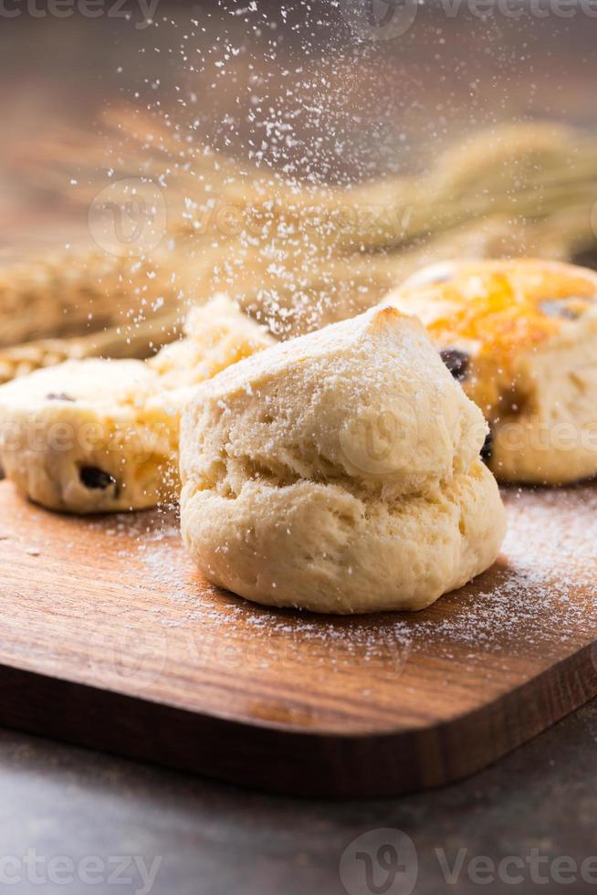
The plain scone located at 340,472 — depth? 29.4cm, roughly.
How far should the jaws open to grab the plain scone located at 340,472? Close to 6.3cm.
